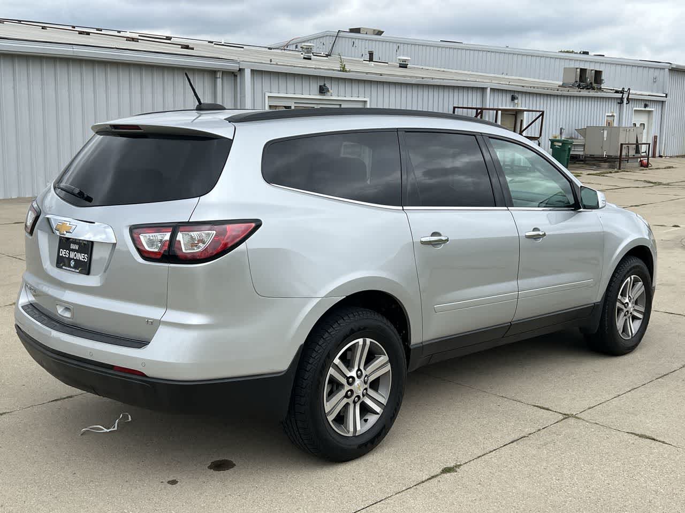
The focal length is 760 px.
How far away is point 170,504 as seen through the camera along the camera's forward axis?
3.37 m

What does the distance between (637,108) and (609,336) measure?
3207 cm

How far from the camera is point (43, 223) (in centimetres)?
386

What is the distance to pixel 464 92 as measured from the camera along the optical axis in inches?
995

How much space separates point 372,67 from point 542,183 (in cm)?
2156

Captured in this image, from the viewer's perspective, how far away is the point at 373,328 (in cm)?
379

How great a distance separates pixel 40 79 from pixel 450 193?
12.7 meters

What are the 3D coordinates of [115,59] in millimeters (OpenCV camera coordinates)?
(-4656, -4042, 15500)

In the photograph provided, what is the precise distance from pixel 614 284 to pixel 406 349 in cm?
206

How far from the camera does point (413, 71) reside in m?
27.3

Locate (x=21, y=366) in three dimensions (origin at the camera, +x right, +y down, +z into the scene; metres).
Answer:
(-2.23, 0.76, 5.26)

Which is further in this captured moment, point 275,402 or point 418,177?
point 418,177

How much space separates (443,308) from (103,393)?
186 cm

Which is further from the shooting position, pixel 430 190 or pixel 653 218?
pixel 653 218

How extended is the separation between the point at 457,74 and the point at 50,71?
21639mm

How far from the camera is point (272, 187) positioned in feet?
11.6

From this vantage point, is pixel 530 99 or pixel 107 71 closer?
pixel 107 71

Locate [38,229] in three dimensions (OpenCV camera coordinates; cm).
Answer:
(-156, -14, 389)

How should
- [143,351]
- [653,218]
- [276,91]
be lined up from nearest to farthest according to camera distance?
1. [143,351]
2. [653,218]
3. [276,91]

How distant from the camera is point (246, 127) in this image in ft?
11.9

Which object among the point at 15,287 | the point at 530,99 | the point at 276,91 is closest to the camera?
the point at 15,287

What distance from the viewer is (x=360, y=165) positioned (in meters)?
3.99

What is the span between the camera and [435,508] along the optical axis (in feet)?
10.9
